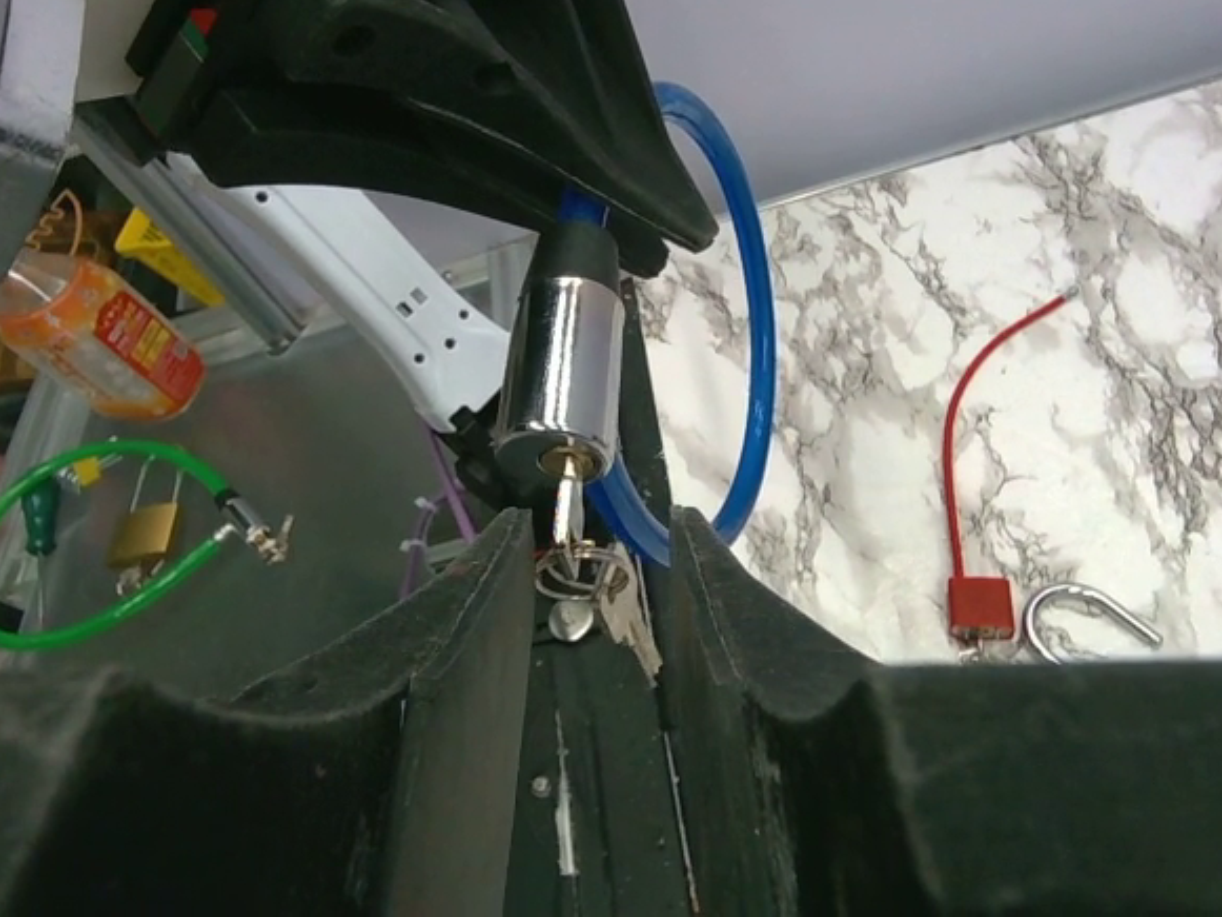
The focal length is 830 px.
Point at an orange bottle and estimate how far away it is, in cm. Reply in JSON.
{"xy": [62, 308], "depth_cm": 63.5}
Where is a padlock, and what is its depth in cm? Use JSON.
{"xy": [146, 539], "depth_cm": 65.3}
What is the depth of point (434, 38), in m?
0.15
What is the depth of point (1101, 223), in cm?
60.4
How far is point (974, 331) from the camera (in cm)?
58.0
